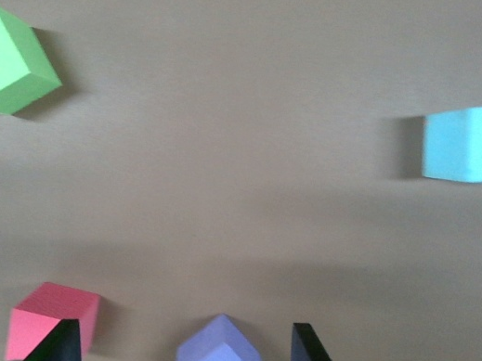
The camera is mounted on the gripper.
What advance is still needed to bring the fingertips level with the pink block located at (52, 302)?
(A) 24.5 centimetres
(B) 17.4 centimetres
B
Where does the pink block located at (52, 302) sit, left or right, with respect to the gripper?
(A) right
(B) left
B
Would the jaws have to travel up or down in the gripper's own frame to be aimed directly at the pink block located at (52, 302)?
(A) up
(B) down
B
